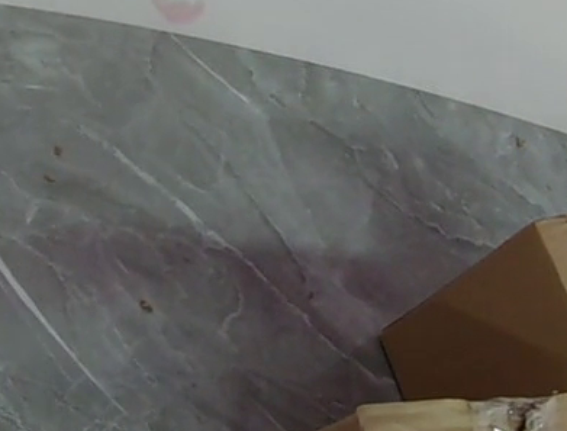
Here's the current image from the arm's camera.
Tell me: the spot at pixel (168, 388) or the spot at pixel (119, 63), which is nearer the camera?
the spot at pixel (168, 388)
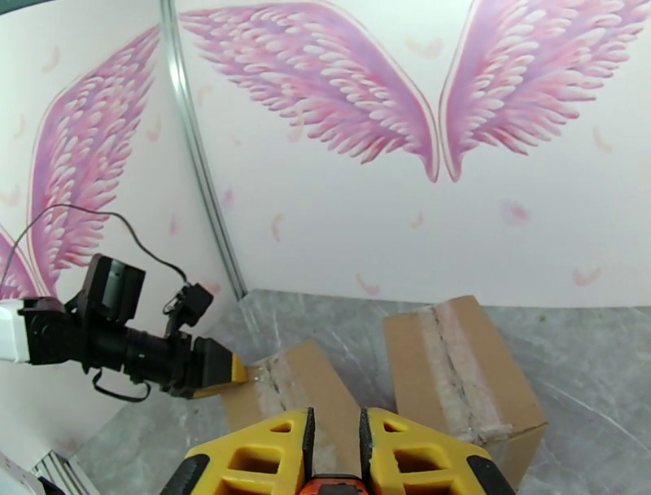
Tell me: the spot at pixel (109, 462) or the spot at pixel (325, 142), which is nearer the camera?
the spot at pixel (109, 462)
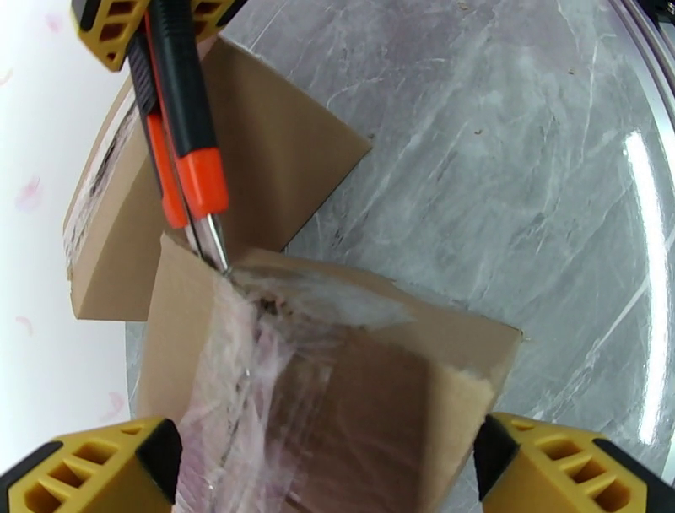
Tell me: the spot at pixel (482, 241) or the spot at pixel (168, 210), which is nearer the camera?
the spot at pixel (168, 210)
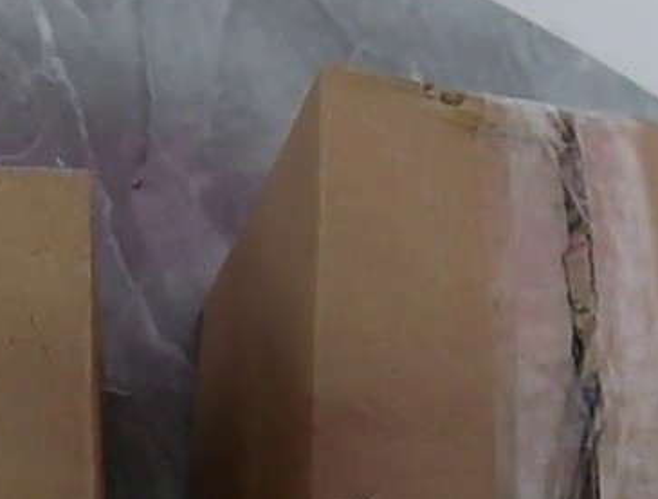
Tell me: the spot at pixel (71, 373) or the spot at pixel (548, 89), which is nearer the camera?
the spot at pixel (71, 373)
